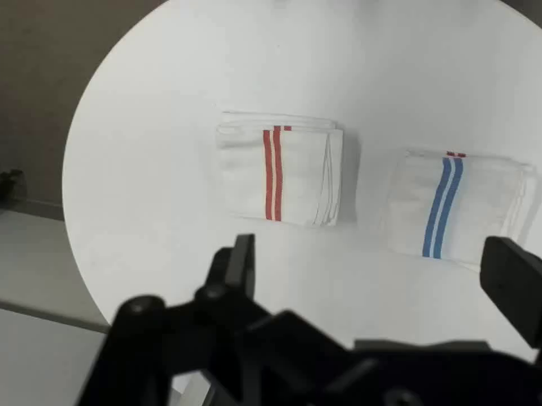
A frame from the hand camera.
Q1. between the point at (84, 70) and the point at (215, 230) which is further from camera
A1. The point at (84, 70) is more distant.

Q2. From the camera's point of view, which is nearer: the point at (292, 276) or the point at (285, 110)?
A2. the point at (285, 110)

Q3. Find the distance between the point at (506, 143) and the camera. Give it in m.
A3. Depth: 0.528 m.

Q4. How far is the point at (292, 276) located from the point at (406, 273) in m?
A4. Best guess: 0.190 m.

